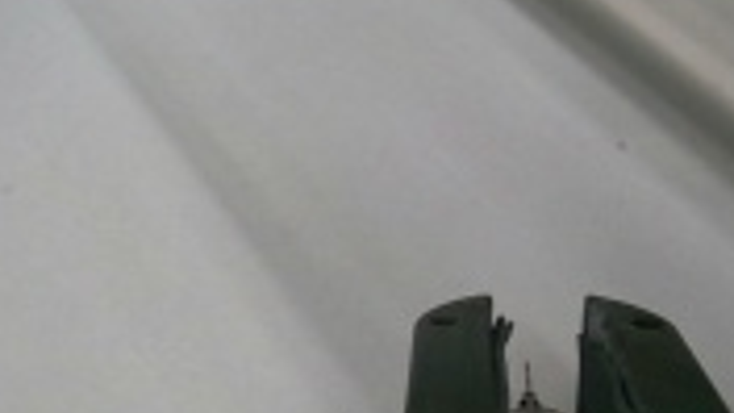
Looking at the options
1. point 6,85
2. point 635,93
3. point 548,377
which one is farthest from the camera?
point 6,85

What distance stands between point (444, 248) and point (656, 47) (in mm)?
56

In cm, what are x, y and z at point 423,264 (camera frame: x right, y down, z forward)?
(0.9, 0.9, 14.1)

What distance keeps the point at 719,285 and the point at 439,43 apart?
2.72 inches

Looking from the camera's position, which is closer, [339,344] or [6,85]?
[339,344]

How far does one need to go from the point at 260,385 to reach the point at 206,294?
0.064 feet

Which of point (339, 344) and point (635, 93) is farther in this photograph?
point (635, 93)

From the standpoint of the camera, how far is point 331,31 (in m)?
0.177

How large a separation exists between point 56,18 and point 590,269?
12.0 cm

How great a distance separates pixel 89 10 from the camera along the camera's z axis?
0.191 m

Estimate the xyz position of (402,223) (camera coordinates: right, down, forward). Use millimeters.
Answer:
(6, 3, 147)

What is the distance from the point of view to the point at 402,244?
0.472 ft

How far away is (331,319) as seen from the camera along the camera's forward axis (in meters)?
0.138

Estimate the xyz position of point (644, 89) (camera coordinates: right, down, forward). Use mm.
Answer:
(48, -20, 156)

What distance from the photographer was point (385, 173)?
0.504 feet

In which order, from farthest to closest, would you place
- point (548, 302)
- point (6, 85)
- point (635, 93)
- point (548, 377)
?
point (6, 85) → point (635, 93) → point (548, 302) → point (548, 377)

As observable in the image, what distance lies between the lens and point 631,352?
8.6 cm

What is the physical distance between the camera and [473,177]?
150 mm

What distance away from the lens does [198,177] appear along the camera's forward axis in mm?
159

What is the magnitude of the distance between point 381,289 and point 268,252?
0.020 metres

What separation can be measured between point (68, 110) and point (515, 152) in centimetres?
8.3

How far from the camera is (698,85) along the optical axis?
15.5 centimetres
